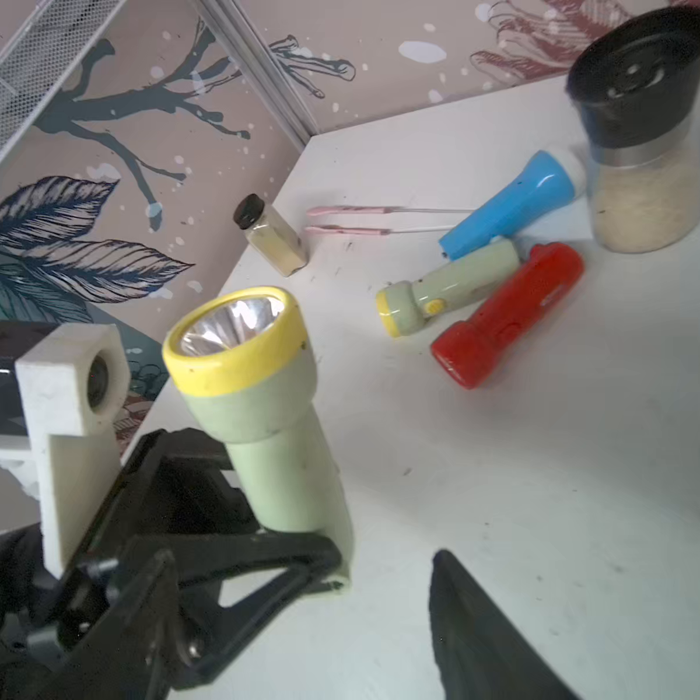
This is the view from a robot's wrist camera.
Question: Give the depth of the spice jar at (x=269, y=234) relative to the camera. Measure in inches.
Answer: 19.4 in or so.

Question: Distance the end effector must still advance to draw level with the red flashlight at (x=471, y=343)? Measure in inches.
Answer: 8.0 in in the pointing direction.

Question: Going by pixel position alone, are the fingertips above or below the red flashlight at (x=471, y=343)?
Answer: In the photo, the fingertips are below the red flashlight at (x=471, y=343).

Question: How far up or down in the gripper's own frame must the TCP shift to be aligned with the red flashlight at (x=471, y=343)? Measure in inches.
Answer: You'd move 1.6 in down.

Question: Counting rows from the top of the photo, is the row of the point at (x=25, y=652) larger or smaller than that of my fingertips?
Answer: The row number is larger for the point at (x=25, y=652).

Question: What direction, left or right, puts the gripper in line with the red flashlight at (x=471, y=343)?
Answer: My answer: right.

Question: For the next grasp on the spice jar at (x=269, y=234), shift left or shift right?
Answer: Left, as far as I can tell.

